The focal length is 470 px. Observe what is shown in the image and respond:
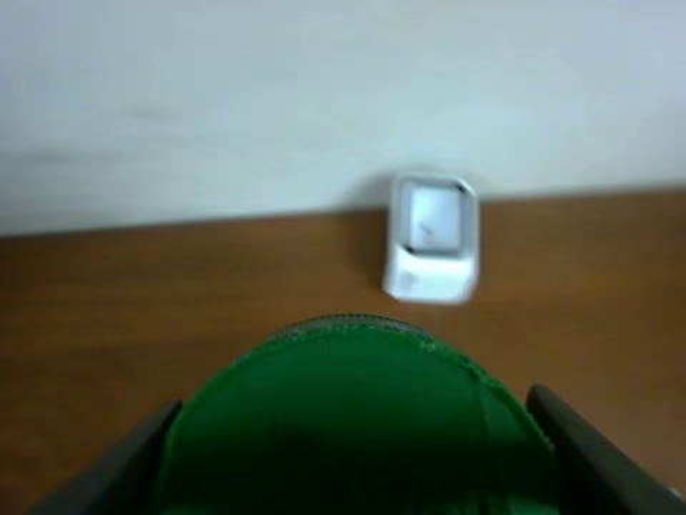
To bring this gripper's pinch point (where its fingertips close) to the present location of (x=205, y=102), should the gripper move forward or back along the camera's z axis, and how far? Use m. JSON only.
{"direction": "forward", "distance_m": 0.339}

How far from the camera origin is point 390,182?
56.8 centimetres

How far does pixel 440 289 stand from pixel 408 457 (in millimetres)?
454

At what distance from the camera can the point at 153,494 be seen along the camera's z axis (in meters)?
0.071

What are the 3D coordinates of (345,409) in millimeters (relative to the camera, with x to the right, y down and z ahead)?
(0, 24, 73)

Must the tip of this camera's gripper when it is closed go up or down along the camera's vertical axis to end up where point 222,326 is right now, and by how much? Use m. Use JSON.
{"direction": "down", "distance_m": 0.042}

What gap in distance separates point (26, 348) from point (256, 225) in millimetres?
281

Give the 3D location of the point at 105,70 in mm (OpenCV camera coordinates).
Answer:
(-203, -159, 394)

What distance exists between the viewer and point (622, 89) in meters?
0.480

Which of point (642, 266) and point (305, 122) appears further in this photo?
point (642, 266)

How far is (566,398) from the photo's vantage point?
0.492m

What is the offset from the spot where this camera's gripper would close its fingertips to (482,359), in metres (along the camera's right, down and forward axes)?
(0.153, 0.078, 0.413)

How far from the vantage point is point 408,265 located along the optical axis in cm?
49.4

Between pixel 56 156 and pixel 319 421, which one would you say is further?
pixel 56 156

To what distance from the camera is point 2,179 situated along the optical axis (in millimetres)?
482

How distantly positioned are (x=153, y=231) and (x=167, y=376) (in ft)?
0.611

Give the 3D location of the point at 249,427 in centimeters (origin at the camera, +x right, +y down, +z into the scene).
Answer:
(-1.5, 2.7, 7.3)

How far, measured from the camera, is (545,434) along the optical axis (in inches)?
2.94

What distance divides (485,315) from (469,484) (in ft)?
1.606

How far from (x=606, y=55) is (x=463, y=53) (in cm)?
14.3

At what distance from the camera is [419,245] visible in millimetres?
499

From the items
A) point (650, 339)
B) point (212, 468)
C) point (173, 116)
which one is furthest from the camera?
point (650, 339)

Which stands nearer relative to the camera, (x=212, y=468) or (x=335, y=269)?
(x=212, y=468)

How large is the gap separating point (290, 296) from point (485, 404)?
470 mm

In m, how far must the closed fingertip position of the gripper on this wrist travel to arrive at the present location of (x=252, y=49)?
0.374

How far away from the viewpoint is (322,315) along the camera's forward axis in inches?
20.66

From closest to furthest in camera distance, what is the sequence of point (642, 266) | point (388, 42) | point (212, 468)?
point (212, 468) < point (388, 42) < point (642, 266)
